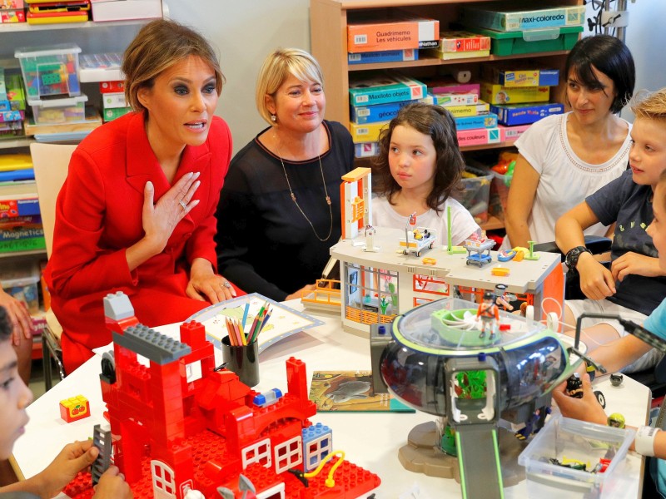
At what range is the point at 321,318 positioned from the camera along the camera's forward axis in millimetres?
1851

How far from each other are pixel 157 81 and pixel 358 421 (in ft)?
3.31

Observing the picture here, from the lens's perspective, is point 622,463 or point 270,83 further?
point 270,83

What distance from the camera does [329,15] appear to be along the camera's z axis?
3086 mm

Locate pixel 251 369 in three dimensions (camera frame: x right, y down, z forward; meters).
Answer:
(-0.16, 0.23, 1.54)

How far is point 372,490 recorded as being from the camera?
124cm

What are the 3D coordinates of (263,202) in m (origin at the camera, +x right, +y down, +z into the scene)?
(-0.21, -0.14, 2.44)

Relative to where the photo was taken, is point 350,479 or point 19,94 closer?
point 350,479

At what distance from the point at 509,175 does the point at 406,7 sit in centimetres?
82

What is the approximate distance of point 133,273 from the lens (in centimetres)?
205

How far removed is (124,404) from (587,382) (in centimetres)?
77

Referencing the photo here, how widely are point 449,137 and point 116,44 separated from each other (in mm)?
1522

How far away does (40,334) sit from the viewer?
10.0 feet

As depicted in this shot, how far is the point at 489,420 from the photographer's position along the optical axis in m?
1.16

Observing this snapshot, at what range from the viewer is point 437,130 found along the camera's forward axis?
2.25 metres

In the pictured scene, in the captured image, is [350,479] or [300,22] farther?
[300,22]

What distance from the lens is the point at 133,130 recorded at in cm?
200

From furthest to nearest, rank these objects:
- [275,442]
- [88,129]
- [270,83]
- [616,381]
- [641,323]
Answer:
1. [88,129]
2. [270,83]
3. [641,323]
4. [616,381]
5. [275,442]

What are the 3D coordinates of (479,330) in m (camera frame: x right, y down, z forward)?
(0.22, 0.12, 1.21)

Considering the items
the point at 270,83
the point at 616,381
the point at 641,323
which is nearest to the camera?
the point at 616,381

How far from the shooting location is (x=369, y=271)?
1.72 meters

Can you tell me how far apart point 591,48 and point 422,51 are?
88 centimetres

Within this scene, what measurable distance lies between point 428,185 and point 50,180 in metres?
1.09
